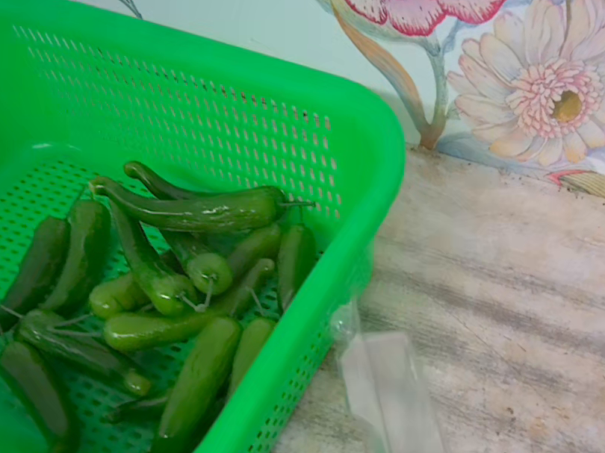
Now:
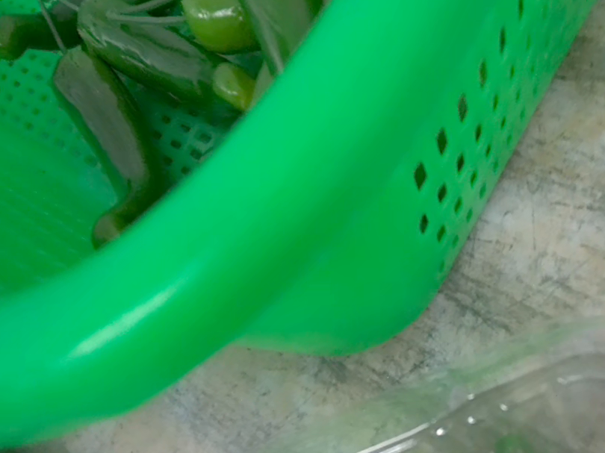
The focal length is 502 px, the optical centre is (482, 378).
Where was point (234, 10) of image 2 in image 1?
[137, 339]
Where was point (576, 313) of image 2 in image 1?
out of view
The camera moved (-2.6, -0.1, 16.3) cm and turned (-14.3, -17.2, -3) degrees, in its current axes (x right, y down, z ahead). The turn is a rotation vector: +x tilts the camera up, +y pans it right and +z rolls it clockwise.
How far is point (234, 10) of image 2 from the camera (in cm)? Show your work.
Match in image 1: (137, 339)
Lens distortion: small, but non-square pixels can throw off triangulation
Estimated depth ≈ 14.9 cm
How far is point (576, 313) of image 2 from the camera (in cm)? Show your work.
Match in image 1: out of view, so can't triangulate
Estimated depth ≈ 13.6 cm
